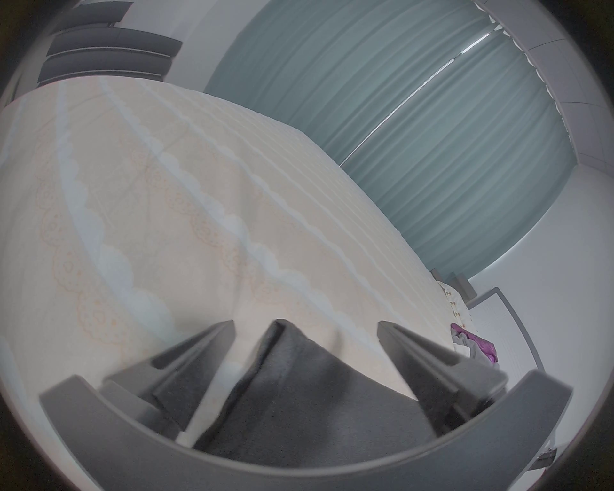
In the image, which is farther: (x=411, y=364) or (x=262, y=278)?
(x=262, y=278)

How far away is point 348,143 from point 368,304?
4.313 feet

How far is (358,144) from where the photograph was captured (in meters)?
1.127

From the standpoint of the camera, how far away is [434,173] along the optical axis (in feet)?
3.378

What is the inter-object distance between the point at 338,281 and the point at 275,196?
0.388 ft

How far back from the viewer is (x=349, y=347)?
119 millimetres

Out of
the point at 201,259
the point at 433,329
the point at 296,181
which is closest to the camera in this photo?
the point at 201,259

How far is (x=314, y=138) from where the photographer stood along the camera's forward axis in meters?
1.195

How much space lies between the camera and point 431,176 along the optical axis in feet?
3.442

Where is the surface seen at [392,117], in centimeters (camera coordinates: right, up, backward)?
(63.6, 94.5, -95.3)

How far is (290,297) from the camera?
4.51 inches

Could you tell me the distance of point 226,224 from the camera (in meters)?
0.114

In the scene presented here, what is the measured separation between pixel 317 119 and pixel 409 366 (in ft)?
4.909

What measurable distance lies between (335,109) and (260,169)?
129.8 cm

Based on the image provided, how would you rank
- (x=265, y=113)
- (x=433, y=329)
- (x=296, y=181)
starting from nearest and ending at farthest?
(x=296, y=181), (x=433, y=329), (x=265, y=113)

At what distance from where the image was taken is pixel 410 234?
4.319ft

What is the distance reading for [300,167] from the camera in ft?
1.144

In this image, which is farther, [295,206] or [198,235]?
[295,206]

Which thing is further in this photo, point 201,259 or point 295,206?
point 295,206

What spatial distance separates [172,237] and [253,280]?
55mm

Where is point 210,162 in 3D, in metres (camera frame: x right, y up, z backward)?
(-0.097, 0.085, -0.145)

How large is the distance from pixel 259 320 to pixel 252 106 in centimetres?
178.0

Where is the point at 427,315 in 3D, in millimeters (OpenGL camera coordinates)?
(304, -177, -342)
